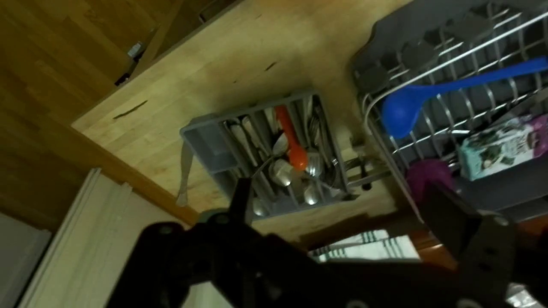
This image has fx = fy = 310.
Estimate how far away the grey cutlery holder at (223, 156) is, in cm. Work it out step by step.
Real span: about 25.3 cm
Edge pixels: (209, 174), (336, 142)
Apparent span = sqrt((336 - 209)^2 + (174 - 142)^2) = 131 px
Depth = focal length * real span / apparent span = 310 * 25.3 / 131 = 59.9 cm
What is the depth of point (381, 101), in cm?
49.5
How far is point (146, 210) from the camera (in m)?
2.145
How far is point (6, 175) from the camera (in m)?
1.986
